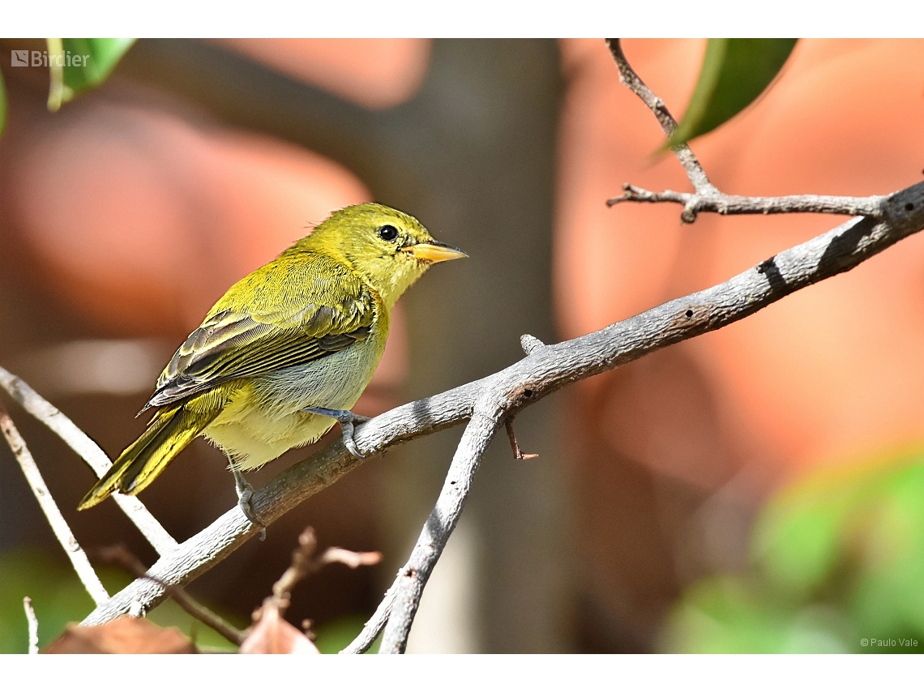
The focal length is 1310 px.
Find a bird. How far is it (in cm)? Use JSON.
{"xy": [283, 349], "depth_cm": 34.8}
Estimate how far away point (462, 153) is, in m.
0.395
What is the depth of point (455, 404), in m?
0.294
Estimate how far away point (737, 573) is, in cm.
40.8
